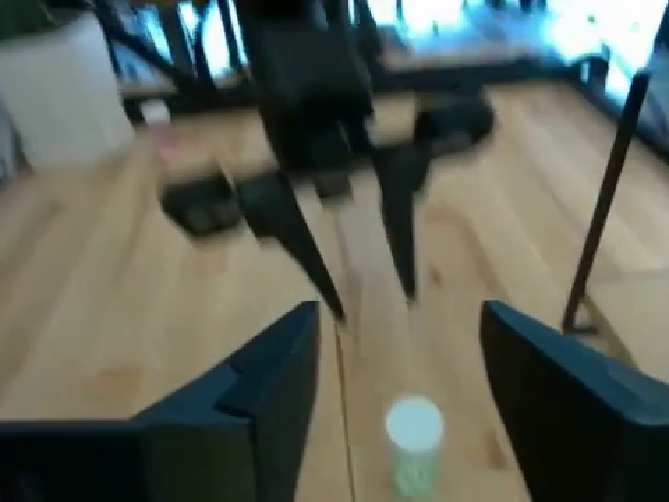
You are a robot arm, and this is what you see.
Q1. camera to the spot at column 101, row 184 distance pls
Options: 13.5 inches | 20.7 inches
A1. 20.7 inches

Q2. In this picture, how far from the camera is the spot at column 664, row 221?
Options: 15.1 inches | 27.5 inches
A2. 15.1 inches

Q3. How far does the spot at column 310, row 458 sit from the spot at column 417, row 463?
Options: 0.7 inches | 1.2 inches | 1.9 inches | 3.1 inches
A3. 3.1 inches

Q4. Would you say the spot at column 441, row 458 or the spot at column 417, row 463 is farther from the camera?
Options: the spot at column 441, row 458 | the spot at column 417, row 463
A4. the spot at column 441, row 458

